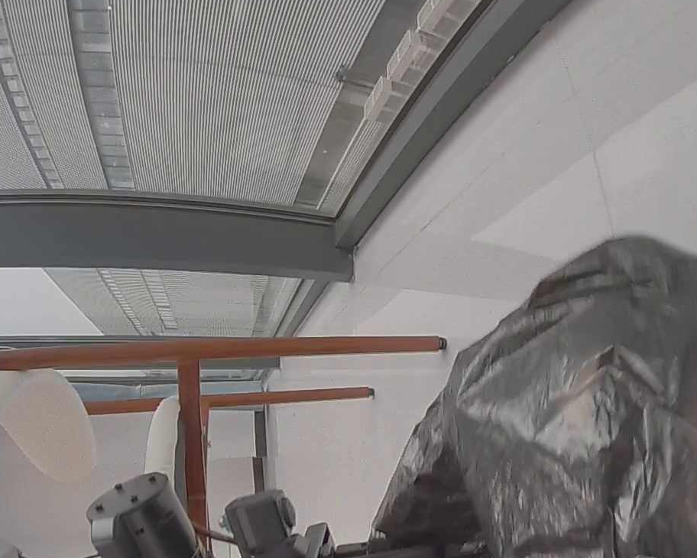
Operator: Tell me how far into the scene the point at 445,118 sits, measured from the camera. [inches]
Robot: About 26.9 inches from the camera.
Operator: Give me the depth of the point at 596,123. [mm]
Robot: The camera is 358 millimetres from the point at 596,123.
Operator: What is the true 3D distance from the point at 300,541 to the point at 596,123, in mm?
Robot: Around 461 millimetres, point to point.
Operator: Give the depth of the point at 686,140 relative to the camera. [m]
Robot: 0.257 metres or so.
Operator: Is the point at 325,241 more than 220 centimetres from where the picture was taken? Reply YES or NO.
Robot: NO
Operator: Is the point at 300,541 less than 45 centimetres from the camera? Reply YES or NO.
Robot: YES
